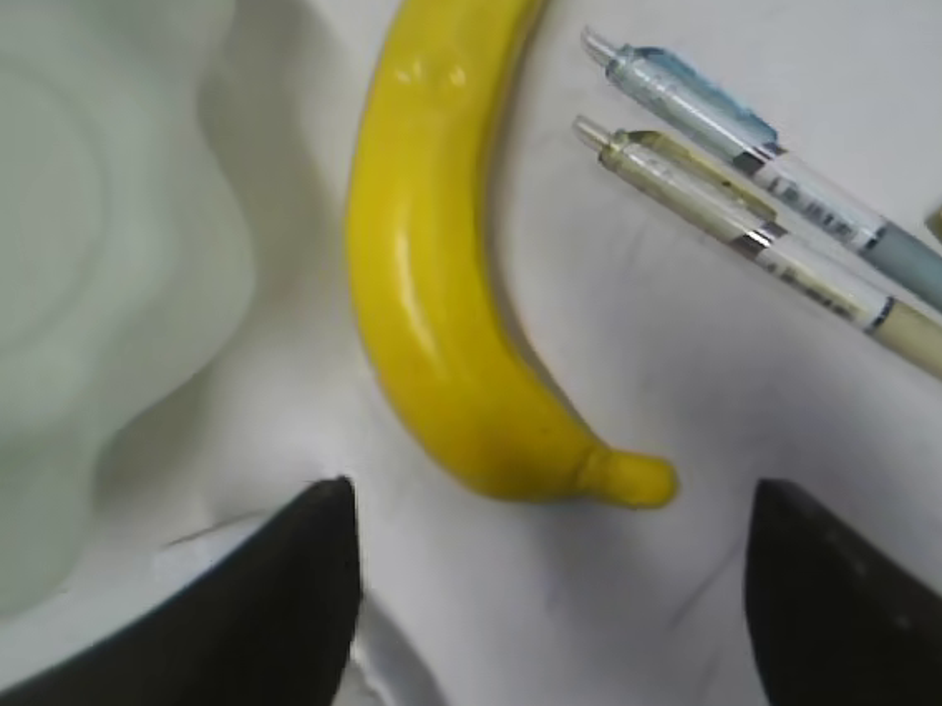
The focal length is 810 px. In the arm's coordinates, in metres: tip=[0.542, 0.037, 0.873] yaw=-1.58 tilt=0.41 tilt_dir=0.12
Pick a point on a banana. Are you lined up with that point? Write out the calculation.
Banana: pixel (433, 269)
Going straight down, the gripper lands at: (560, 473)
Error right in the picture ≈ -0.030 m
Error up in the picture ≈ 0.050 m
Picture right, in the arm's axes = (cos(yaw), sin(yaw)) = (cos(-1.58), sin(-1.58)) = (-0.009, -1.000)
Picture up, in the arm's axes = (-sin(yaw), cos(yaw)) = (1.000, -0.009)
Move = error right × picture right + error up × picture up = -0.030 × (-0.009, -1.000) + 0.050 × (1.000, -0.009) = (0.050, 0.030) m
Goal = tip + move = (0.542, 0.037) + (0.050, 0.030) = (0.592, 0.067) m
Distance to move = √(0.050² + 0.030²) = 0.058 m
Lined up (within 0.02 m)? 0.058 ≥ 0.02, so no
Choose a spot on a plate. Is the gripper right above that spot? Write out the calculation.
Plate: pixel (101, 269)
Going straight down, the gripper lands at: (560, 473)
Error right in the picture ≈ -0.128 m
Error up in the picture ≈ 0.052 m
Picture right, in the arm's axes = (cos(yaw), sin(yaw)) = (cos(-1.58), sin(-1.58)) = (-0.009, -1.000)
Picture up, in the arm's axes = (-sin(yaw), cos(yaw)) = (1.000, -0.009)
Move = error right × picture right + error up × picture up = -0.128 × (-0.009, -1.000) + 0.052 × (1.000, -0.009) = (0.053, 0.128) m
Goal = tip + move = (0.542, 0.037) + (0.053, 0.128) = (0.595, 0.165) m
Distance to move = √(0.053² + 0.128²) = 0.139 m
Lined up (within 0.02 m)? 0.139 ≥ 0.02, so no
